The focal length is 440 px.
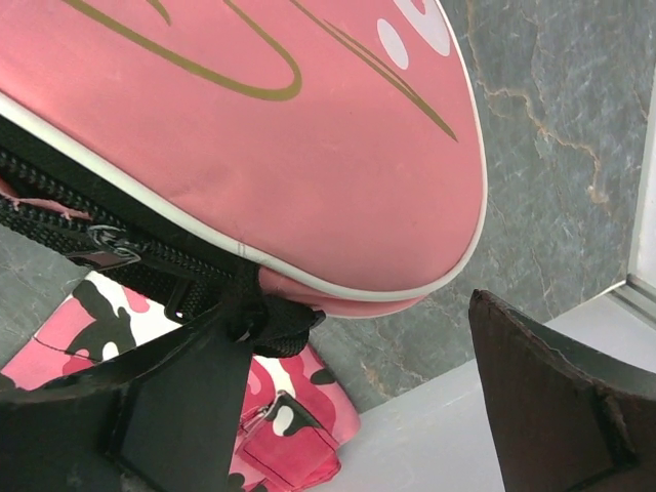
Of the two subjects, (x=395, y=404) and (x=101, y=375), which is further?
(x=395, y=404)

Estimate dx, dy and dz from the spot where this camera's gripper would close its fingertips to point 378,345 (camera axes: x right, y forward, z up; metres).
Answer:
(0.036, 0.265, -0.077)

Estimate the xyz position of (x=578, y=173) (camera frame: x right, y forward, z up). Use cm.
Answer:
(23.2, 38.9, 6.7)

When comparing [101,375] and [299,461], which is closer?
[101,375]

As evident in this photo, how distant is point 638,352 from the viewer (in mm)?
444

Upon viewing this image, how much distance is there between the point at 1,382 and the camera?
1.017ft

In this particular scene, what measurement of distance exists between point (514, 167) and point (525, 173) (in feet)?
0.049

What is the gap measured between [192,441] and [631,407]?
0.083 m

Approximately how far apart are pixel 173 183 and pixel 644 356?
511mm

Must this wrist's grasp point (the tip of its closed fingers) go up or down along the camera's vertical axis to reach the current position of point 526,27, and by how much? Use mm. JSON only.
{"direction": "up", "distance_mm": 177}

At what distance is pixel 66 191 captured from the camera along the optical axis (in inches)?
4.36

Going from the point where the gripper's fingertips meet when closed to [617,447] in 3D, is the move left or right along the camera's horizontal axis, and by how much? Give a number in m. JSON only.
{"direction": "right", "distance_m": 0.029}

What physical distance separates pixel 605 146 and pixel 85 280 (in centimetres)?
43.2

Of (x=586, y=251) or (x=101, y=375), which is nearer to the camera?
(x=101, y=375)

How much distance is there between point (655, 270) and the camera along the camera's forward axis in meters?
0.473

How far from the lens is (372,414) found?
45.9 cm

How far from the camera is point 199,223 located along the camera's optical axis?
0.122 meters

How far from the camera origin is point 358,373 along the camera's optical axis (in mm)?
423

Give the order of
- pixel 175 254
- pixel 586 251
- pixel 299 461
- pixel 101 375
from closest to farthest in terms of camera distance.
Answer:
pixel 101 375 → pixel 175 254 → pixel 299 461 → pixel 586 251

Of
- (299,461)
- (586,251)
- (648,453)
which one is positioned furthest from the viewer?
(586,251)

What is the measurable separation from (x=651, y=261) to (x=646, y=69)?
22.7cm

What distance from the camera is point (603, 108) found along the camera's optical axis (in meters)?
0.364

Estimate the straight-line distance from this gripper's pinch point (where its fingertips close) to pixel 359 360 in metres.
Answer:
0.282

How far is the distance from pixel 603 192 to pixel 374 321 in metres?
0.257

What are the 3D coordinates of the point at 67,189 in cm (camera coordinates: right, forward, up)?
(-6.2, 11.1, 1.3)

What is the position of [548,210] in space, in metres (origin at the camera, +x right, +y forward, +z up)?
(0.209, 0.400, 0.033)

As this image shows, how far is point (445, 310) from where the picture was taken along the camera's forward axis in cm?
42.0
